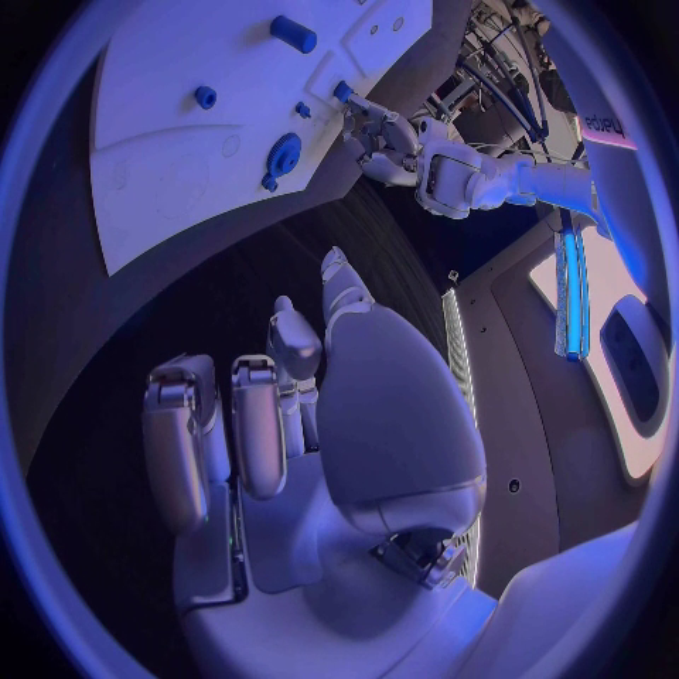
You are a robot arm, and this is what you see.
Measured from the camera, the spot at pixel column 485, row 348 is 145.8 cm away.
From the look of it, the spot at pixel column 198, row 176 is 14.0 cm from the camera.
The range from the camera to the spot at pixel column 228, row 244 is 30.0 cm.
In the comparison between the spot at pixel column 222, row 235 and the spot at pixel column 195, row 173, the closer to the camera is the spot at pixel column 195, row 173.
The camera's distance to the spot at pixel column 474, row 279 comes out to 216.3 cm.
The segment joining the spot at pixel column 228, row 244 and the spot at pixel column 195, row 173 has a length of 17.4 cm.
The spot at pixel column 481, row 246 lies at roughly 209.6 cm from the camera.
